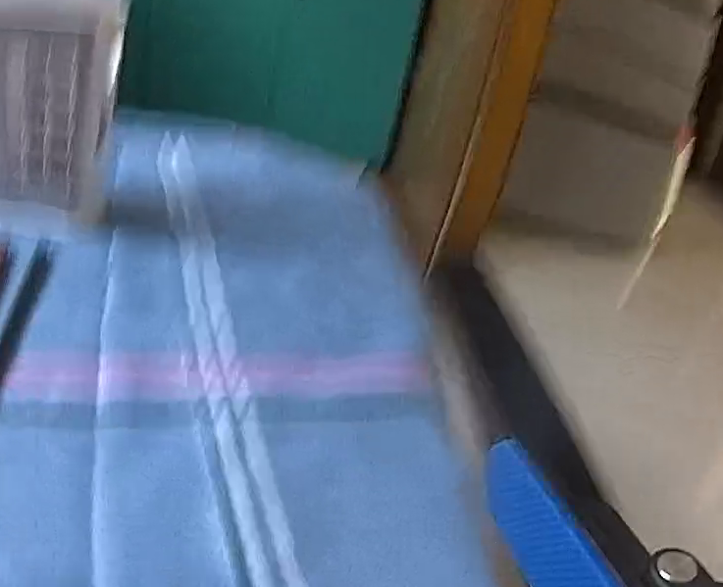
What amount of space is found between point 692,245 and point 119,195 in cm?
308.0

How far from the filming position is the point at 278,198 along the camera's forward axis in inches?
20.69

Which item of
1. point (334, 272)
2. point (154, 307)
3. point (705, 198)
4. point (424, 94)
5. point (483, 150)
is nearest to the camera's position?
point (154, 307)

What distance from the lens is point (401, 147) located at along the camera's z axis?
6.474 ft

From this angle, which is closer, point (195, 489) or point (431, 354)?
point (195, 489)

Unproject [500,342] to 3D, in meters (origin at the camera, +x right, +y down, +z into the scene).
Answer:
(0.340, 0.118, 1.441)

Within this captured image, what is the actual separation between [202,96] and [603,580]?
1998mm

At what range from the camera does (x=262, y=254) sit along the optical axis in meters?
0.440

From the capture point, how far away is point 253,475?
0.866 feet

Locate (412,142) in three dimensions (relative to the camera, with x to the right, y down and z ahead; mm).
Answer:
(171, -475, 1885)

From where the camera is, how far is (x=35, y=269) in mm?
352

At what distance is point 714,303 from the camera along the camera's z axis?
2.223m

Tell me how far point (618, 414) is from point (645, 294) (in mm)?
861

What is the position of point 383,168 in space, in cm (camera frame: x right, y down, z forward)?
(8.3, -44.1, 211.8)

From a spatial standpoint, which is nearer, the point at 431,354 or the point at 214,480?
the point at 214,480

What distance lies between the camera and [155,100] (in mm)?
1848

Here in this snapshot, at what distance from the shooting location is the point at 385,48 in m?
1.886

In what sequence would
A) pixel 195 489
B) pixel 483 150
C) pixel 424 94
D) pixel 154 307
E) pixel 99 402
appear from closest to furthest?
pixel 195 489
pixel 99 402
pixel 154 307
pixel 483 150
pixel 424 94

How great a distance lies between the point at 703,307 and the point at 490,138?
1.318 meters

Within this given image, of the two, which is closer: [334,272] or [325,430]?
[325,430]

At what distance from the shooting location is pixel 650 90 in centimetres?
190.6

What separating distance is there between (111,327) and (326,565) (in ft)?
0.607

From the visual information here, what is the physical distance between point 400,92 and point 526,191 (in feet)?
1.811
